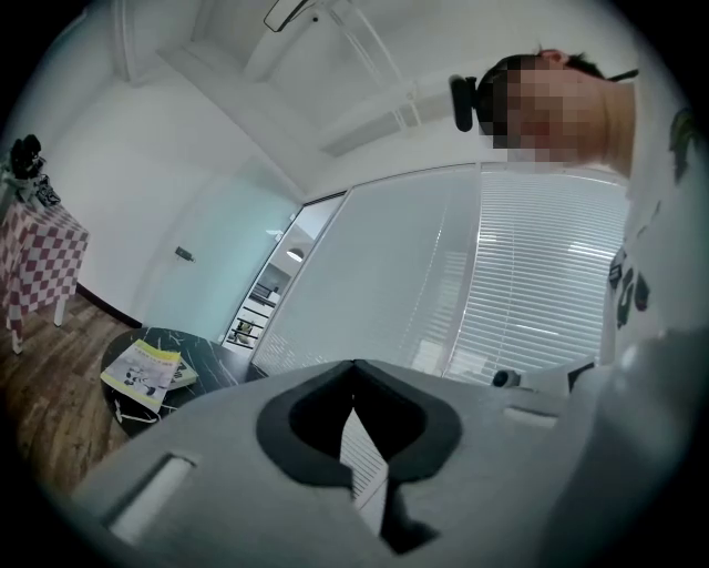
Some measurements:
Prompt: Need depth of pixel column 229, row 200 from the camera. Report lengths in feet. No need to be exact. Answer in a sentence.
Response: From the viewpoint of this photo, pixel column 229, row 200 is 5 feet away.

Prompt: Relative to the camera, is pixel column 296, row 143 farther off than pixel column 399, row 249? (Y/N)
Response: Y.

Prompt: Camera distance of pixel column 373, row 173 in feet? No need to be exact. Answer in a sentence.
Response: Along the camera's viewing axis, pixel column 373, row 173 is 5 feet out.

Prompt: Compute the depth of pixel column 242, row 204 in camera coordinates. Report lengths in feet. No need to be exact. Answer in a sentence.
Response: The estimated depth of pixel column 242, row 204 from the camera is 5 feet.

